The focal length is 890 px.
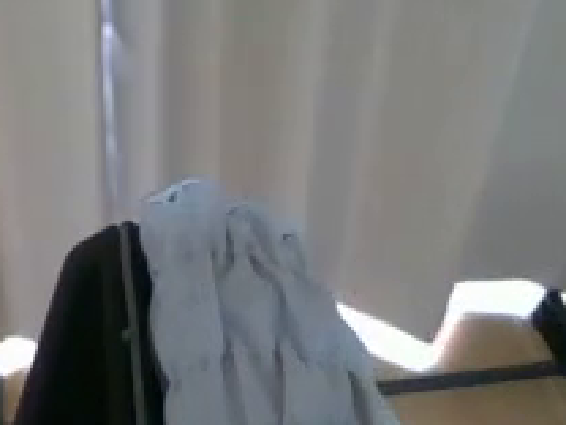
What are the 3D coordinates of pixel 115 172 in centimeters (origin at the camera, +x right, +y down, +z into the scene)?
(-17.4, -4.2, 91.4)

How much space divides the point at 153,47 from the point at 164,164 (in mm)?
146

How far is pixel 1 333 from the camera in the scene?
1081 millimetres

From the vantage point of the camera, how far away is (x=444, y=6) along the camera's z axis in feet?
2.997

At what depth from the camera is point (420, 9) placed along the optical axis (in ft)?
3.001

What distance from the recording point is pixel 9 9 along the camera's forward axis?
0.798m

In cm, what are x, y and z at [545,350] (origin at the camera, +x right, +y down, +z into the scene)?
(33.0, 18.2, 124.4)

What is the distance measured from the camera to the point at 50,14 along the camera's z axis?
79.4cm

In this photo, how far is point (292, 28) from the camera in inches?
34.15

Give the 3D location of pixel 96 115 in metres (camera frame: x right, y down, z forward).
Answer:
(-0.182, -0.095, 0.861)

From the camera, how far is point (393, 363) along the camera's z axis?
120.8 cm

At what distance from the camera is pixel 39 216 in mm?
953

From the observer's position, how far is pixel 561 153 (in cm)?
110.1

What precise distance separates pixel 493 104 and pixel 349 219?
207 millimetres
